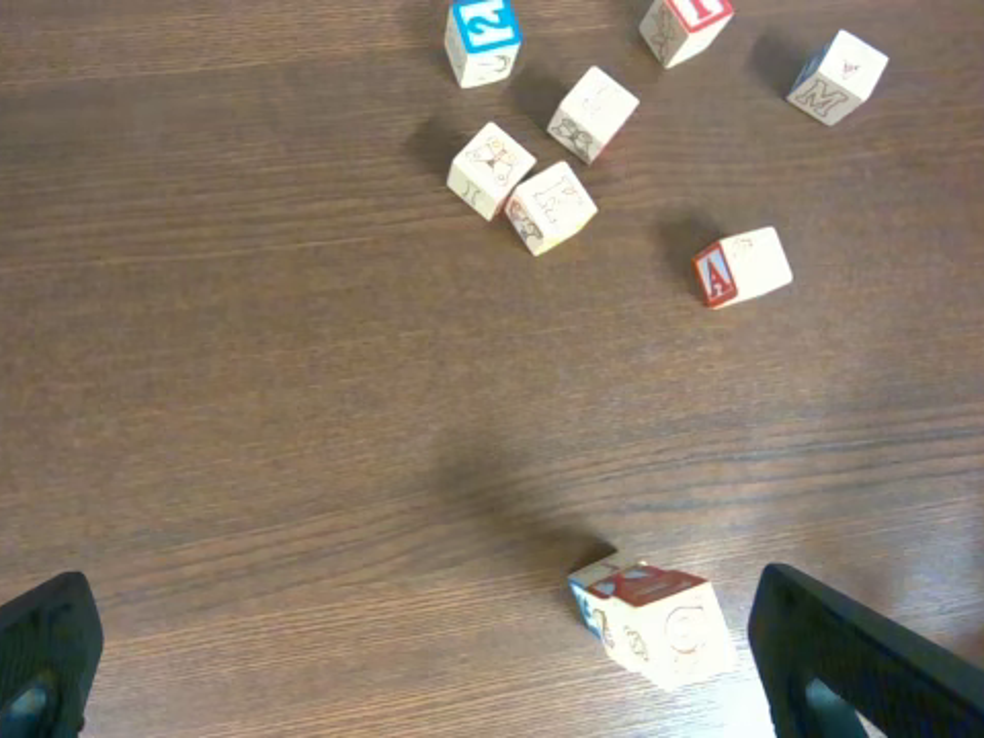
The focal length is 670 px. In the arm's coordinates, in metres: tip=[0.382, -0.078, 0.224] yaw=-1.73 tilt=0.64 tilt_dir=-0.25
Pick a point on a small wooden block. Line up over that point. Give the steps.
Small wooden block: at (841, 74)
Going straight down, the gripper lands at: (393, 526)
Error right in the picture ≈ 0.233 m
Error up in the picture ≈ 0.238 m
Picture right, in the arm's axes = (cos(yaw), sin(yaw)) = (cos(-1.73), sin(-1.73)) = (-0.159, -0.987)
Picture up, in the arm's axes = (-sin(yaw), cos(yaw)) = (0.987, -0.159)
Move = error right · picture right + error up · picture up = 0.233 · (-0.159, -0.987) + 0.238 · (0.987, -0.159) = (0.198, -0.268) m
New position = tip + move = (0.382, -0.078) + (0.198, -0.268) = (0.580, -0.346) m
Length of the move = √(0.198² + (-0.268)²) = 0.333 m
Lined up before the move (within 0.02 m)? 0.333 ≥ 0.02, so no
